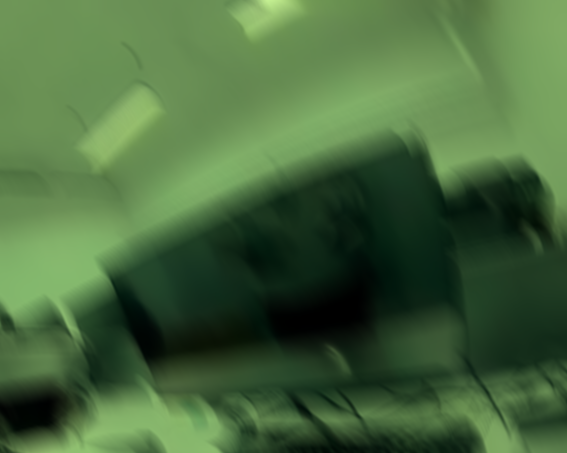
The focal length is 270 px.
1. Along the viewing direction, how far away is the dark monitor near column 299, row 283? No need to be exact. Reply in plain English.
0.4 m from the camera.
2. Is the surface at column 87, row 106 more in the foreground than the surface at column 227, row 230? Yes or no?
No
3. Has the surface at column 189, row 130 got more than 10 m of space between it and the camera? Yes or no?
No
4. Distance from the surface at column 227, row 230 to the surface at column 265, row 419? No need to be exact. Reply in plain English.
Straight line: 0.4 m.
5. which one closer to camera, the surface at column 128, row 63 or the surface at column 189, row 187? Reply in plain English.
The nearer one is the surface at column 128, row 63.
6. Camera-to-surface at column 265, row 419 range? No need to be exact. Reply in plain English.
It's about 0.5 m away.
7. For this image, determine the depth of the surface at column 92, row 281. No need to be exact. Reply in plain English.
Roughly 3.3 m.
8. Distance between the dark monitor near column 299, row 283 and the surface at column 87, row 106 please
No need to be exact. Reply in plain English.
Best guess: 3.6 m.
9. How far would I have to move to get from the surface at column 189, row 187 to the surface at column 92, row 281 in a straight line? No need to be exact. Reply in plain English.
It comes to 2.1 m.
